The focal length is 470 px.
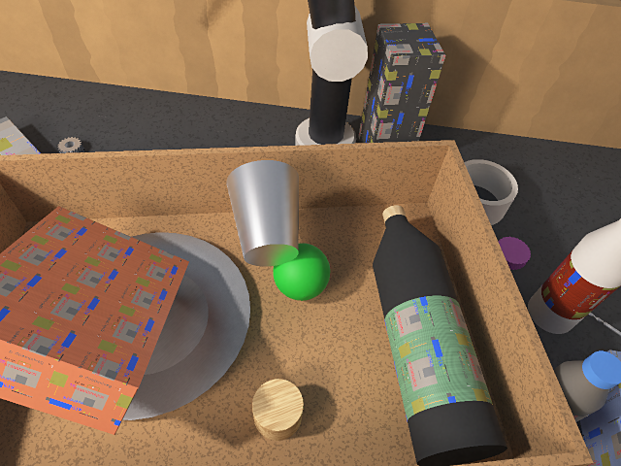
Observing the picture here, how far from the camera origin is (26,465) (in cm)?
47.2

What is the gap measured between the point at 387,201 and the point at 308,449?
1.204 feet

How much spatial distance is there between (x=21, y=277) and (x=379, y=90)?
48.9 centimetres

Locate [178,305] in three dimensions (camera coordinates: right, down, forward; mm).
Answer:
(-166, 90, 584)

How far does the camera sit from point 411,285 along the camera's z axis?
0.53m

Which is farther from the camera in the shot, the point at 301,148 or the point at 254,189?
the point at 301,148

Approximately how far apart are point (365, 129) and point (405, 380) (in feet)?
1.35

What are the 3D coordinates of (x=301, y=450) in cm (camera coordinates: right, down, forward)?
(-1.0, 23.0, 49.4)

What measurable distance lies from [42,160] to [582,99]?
0.80 meters

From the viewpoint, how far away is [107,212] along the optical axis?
65.5 centimetres

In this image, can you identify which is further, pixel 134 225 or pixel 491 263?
pixel 134 225

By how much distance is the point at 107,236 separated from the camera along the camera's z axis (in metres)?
0.53

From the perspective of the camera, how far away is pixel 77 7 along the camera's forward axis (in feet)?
2.43

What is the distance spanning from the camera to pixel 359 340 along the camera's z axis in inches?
22.57

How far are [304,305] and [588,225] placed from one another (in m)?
0.46

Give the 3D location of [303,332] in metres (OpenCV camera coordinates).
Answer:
(-0.009, 0.123, 0.576)

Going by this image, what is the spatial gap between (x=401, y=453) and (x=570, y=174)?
54.8 centimetres

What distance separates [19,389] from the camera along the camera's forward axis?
36.9cm

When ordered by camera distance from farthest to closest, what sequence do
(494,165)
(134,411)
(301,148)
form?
(494,165) → (301,148) → (134,411)

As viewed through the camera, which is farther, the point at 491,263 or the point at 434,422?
the point at 491,263

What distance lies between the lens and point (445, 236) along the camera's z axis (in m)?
0.65

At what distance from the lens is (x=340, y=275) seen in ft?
2.06

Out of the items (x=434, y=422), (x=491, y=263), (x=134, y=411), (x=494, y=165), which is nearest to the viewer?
(x=434, y=422)
